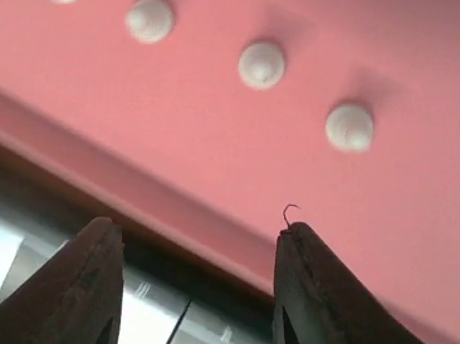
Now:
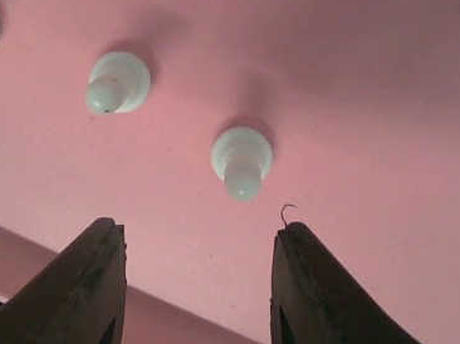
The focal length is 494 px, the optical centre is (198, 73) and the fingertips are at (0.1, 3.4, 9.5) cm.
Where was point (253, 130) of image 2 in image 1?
[359, 108]
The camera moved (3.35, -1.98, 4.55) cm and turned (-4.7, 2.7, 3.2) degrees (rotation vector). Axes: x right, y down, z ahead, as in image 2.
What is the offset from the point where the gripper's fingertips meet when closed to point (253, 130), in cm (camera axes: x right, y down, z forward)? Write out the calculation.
In image 1: (359, 108)
Lens distortion: small
Corrected for the turn = (359, 108) rotated by (4.7, -2.7, -3.2) degrees = (334, 59)
Disparity in x = 334 - 253 = 81 px
Pixels from centre = 334 - 198 = 136 px
Depth = (focal length * move right - pixels from centre * move ahead) / disparity = (494 * 3.35 - 136 * 4.55) / 81 = (1654.9 - 618.8) / 81 = 1036.1 / 81 = 12.8 cm
Right of the camera = (x - centre x) * depth / focal length = (253 - 198) * 12.8 / 494 = 1.4 cm
Down from the camera = (y - centre y) * depth / focal length = (130 - 73) * 12.8 / 494 = 1.5 cm
Offset = (right, down, depth) - fingertips = (1.4, 1.5, 12.8) - (0.1, 3.4, 9.5) = (1.3, -1.9, 3.3) cm
Between the fingers? no
